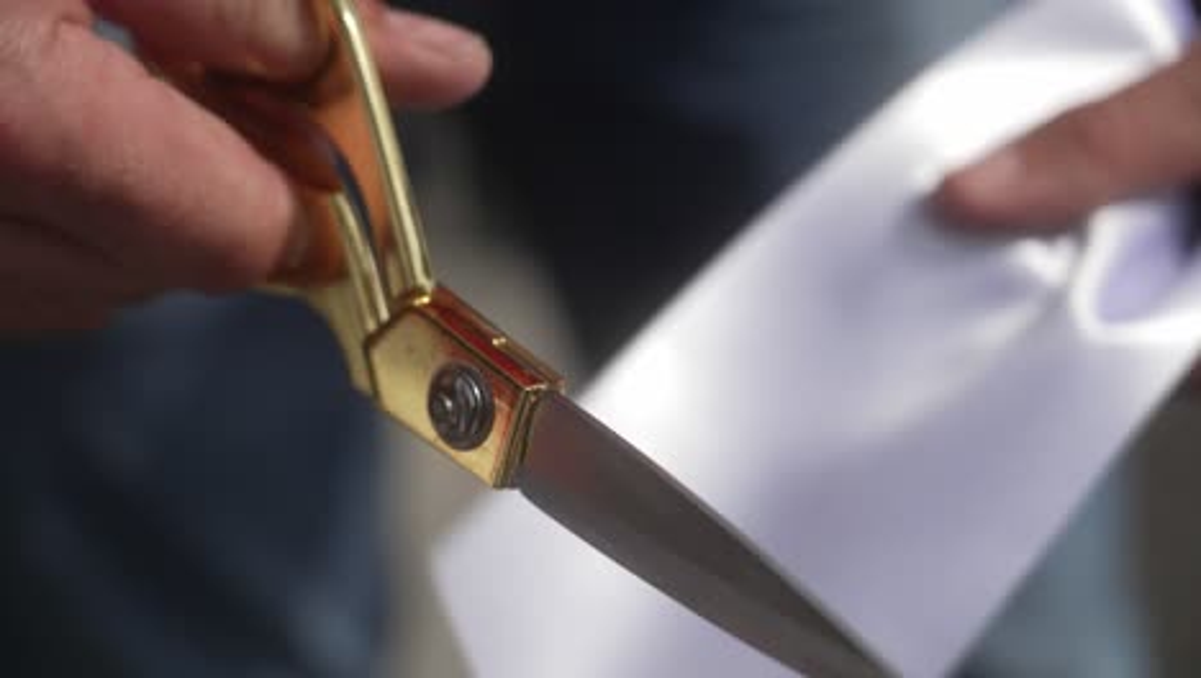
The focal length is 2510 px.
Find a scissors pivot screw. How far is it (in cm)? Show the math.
Position in the image: (460, 407)
Endpoints: (455, 363), (468, 448)
Span in pixels = sqrt((468 - 455)^2 + (448 - 363)^2) = 86 px
Actual span ≈ 1.1 cm
Distance from the camera = focal length * actual span / span in pixels = 2510 * 1.1 / 86 = 32.1 cm
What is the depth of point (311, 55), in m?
0.334
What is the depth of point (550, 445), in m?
0.317
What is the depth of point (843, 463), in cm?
37.6
